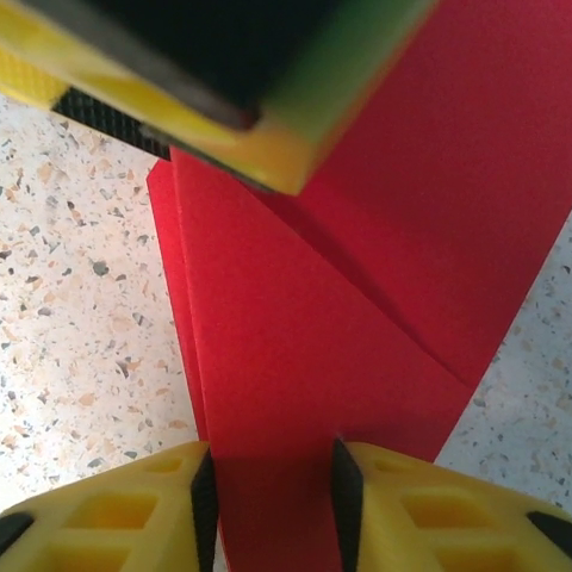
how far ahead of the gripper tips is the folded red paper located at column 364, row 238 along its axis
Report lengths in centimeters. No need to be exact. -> That'd be 3 cm.
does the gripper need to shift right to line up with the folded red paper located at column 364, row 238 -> yes
